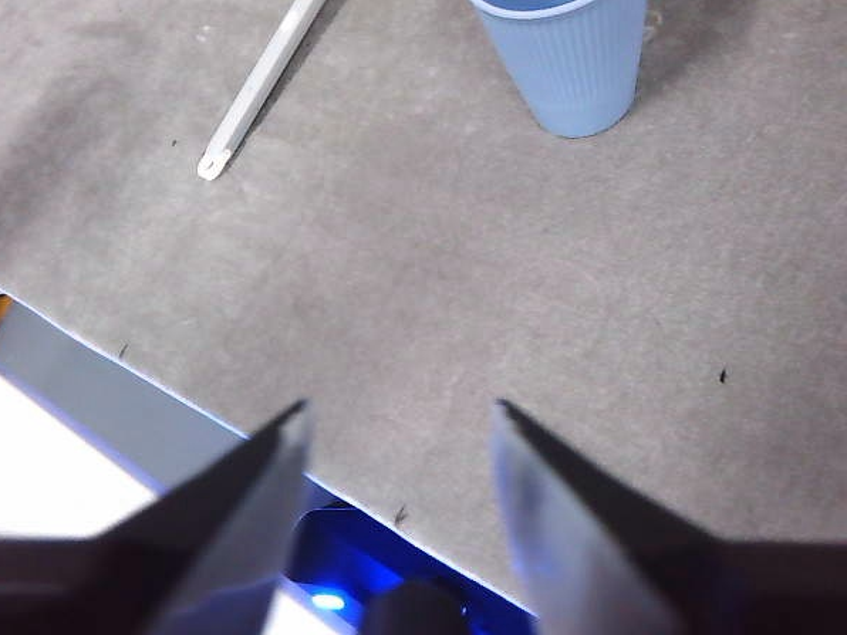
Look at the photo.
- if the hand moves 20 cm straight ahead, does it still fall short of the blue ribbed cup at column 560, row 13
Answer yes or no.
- No
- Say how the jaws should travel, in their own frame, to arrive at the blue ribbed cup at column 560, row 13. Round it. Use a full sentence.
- Measured from the fingertips in the gripper's own frame, the blue ribbed cup at column 560, row 13 lies 6 cm to the right, 8 cm up and 16 cm forward.
